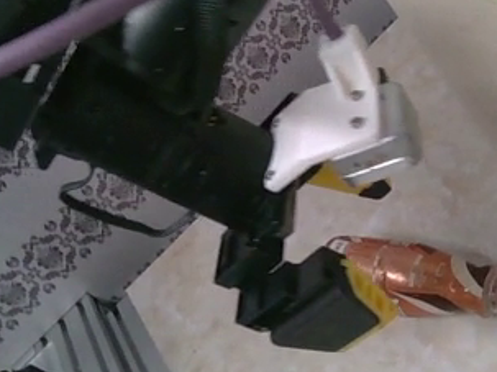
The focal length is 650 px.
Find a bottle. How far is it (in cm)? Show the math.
Pixel: (428, 284)
Endpoints: (427, 317), (436, 249)
Size in pixels = √((436 - 427)² + (317 - 249)²) = 69 px
Actual size ≈ 5.0 cm
Distance from the camera = focal length × actual size / size in pixels = 650 × 5.0 / 69 = 47.1 cm
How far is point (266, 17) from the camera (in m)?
0.83
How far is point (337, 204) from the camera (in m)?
0.66
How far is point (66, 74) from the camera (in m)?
0.27
